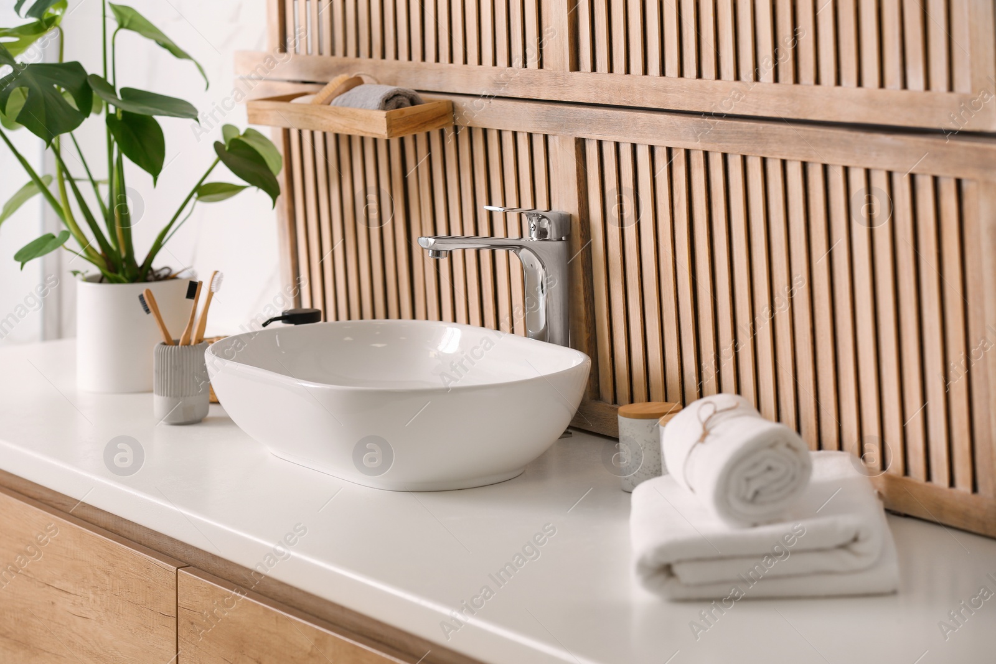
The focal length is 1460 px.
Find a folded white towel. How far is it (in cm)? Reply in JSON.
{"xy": [767, 552], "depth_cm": 144.3}
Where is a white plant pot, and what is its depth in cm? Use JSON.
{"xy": [122, 333], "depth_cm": 211.1}
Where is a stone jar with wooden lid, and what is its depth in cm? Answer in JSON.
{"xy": [642, 441], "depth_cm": 170.0}
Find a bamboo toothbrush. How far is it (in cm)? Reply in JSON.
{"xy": [207, 305], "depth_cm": 202.0}
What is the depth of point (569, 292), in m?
1.890
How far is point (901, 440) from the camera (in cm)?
161.2
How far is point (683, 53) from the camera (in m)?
1.733
